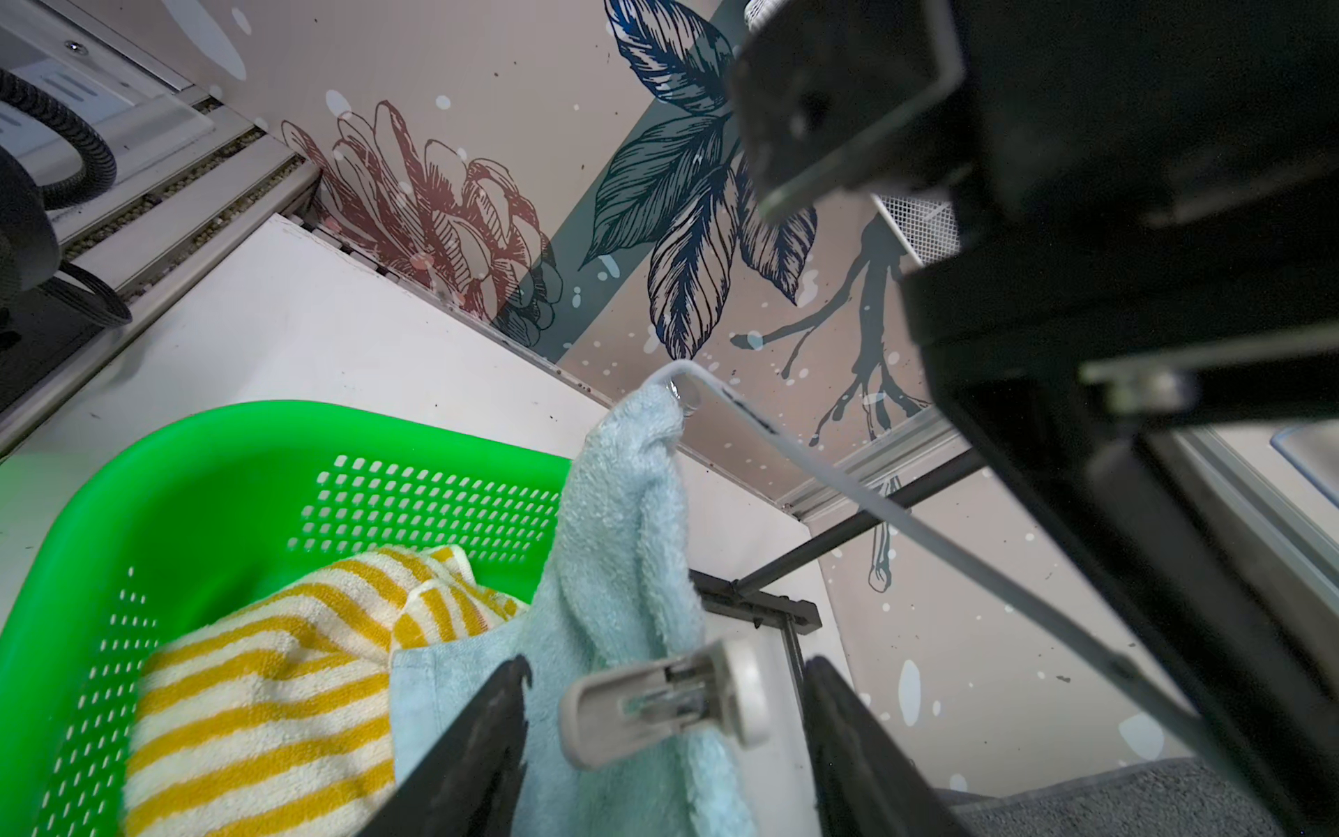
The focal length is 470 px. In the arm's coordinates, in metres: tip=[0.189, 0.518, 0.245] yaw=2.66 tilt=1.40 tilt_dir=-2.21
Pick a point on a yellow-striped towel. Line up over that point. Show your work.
Yellow-striped towel: at (276, 689)
Going straight down, the gripper lands: below the image
Gap right in the image ≈ -0.049 m
Gap up in the image ≈ 0.029 m
Image right, in the arm's axes = (cos(yaw), sin(yaw)) = (cos(2.66), sin(2.66)) = (-0.886, 0.463)
Image up, in the arm's axes = (-sin(yaw), cos(yaw)) = (-0.463, -0.886)
Move = gap right × image right + gap up × image up = -0.049 × (-0.886, 0.463) + 0.029 × (-0.463, -0.886) = (0.030, -0.048) m
New position = tip + move = (0.189, 0.518) + (0.030, -0.048) = (0.219, 0.470) m
Length of the move = √(0.030² + (-0.048)²) = 0.057 m
Lined up already (within 0.02 m)? 0.057 ≥ 0.02, so no
